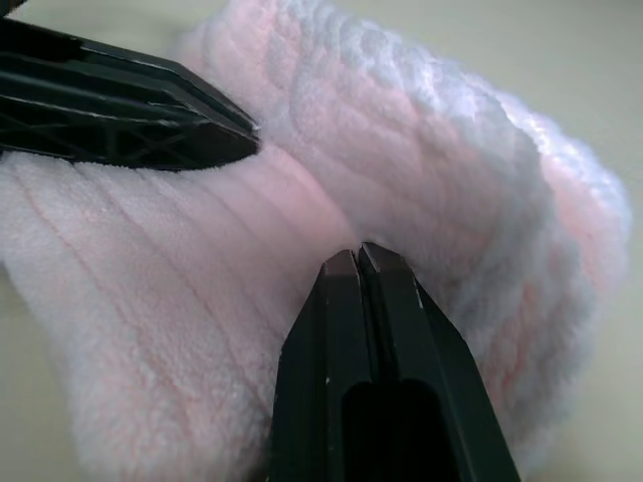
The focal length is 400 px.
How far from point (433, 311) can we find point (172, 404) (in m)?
0.045

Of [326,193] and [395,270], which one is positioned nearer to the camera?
[395,270]

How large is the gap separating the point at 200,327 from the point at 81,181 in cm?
5.3

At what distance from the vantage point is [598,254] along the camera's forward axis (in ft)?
0.242

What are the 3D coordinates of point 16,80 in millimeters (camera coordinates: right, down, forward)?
(-70, -37, 91)

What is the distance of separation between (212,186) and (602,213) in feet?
0.291

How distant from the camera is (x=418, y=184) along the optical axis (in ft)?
0.287

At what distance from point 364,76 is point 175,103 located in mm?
50

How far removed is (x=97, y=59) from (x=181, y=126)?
30mm

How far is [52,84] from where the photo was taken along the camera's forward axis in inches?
3.69

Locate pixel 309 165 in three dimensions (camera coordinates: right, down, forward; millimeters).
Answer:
(-2, -20, 104)

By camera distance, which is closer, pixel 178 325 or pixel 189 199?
pixel 178 325

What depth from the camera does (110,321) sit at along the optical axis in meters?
0.070

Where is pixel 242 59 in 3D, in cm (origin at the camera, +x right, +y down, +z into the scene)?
(-2.3, -5.6, 12.1)

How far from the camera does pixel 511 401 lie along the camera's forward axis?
0.216ft

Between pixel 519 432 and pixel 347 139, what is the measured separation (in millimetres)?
71

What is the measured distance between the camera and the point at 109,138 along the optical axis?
0.100 meters

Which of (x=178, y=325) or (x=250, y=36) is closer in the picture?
(x=178, y=325)

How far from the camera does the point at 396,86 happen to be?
0.091 metres

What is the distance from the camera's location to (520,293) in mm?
71

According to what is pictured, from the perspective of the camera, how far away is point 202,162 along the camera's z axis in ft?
0.354
